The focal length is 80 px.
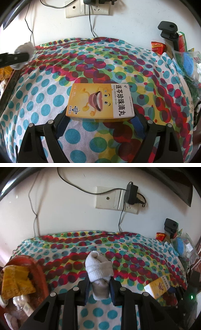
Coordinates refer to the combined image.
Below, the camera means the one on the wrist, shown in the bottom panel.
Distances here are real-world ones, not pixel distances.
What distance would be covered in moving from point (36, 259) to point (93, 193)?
0.998 ft

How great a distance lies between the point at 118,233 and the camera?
0.336 meters

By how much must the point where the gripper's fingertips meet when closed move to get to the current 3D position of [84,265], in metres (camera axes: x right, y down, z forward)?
(-0.043, 0.001, 0.090)

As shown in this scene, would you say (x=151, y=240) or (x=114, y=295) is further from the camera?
(x=151, y=240)

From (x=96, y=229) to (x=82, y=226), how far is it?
0.199 feet

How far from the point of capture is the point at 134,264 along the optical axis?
23.8cm

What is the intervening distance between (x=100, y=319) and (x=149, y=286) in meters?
0.147

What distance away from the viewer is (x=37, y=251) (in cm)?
23.3

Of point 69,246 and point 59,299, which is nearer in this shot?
point 59,299

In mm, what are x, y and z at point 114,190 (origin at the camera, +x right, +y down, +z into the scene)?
(52, -213, 192)

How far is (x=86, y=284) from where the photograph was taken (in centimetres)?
8.7

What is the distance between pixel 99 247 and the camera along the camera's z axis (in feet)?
0.905

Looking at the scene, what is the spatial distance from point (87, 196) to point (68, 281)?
0.274m

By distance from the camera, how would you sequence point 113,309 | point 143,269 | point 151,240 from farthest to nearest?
point 151,240
point 143,269
point 113,309

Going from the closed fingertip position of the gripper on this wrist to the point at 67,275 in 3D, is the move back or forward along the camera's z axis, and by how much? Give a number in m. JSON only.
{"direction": "forward", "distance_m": 0.057}

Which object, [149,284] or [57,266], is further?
[57,266]

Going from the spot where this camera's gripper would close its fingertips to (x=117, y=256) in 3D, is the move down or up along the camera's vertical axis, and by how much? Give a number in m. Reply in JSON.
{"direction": "up", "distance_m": 0.026}

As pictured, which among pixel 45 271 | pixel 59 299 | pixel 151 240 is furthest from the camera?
pixel 151 240

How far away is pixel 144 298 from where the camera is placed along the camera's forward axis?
0.181ft

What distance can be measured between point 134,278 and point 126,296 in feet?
0.544

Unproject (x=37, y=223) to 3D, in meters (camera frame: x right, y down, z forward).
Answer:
(-0.281, -0.136, 0.245)

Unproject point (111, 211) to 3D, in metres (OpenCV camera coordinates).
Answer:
(0.046, -0.160, 0.261)

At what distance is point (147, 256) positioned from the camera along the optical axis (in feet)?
0.875

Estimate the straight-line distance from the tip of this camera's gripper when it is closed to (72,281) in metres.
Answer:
0.095

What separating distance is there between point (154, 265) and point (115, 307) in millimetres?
215

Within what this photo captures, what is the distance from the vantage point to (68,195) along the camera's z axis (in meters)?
0.196

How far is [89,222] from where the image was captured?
28.9cm
